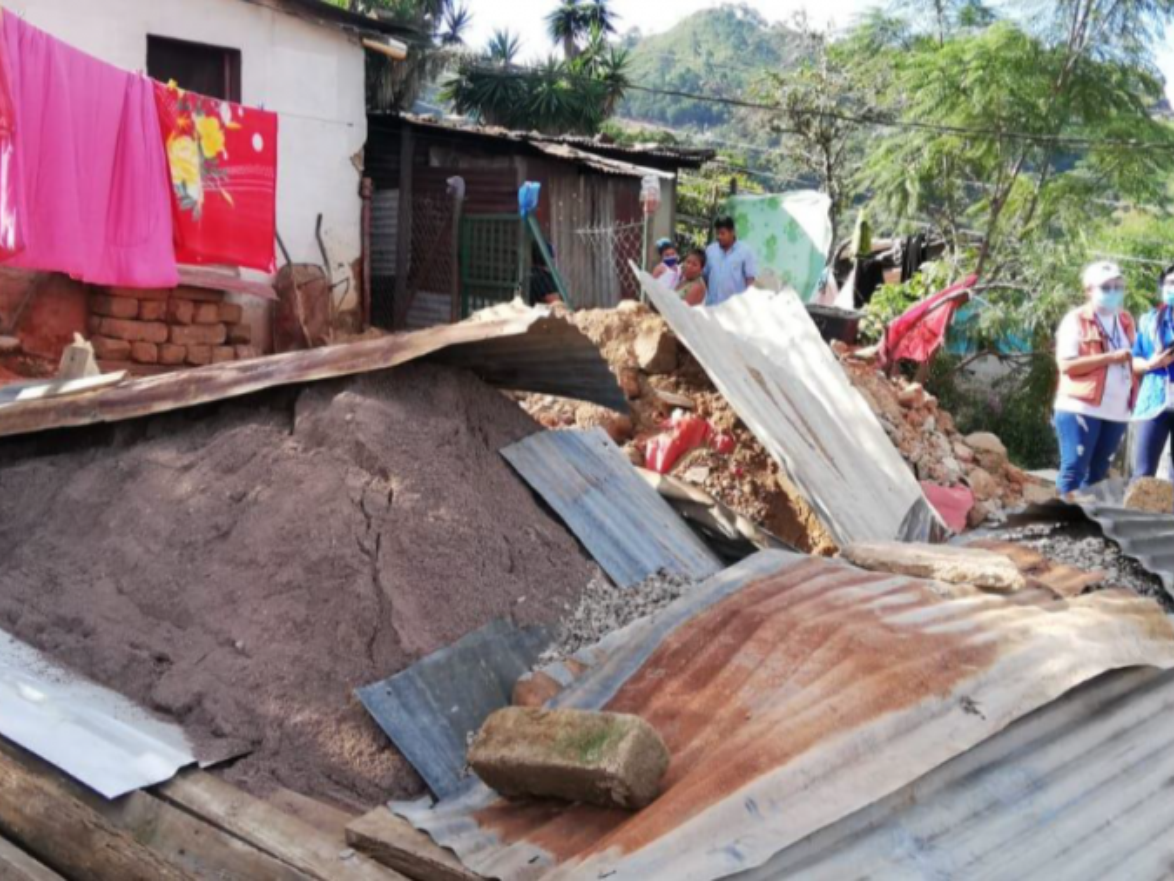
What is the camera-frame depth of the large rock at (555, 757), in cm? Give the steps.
Opposite edges: (468, 745), (670, 765)
Actual size across the line of sight ≈ 40.1 cm
Size in the image = √((670 − 468)² + (765 − 745)²) = 203 px
Focal length ≈ 1150 px
Depth = focal length × actual size / size in the image = 1150 × 40.1 / 203 = 227.2 cm
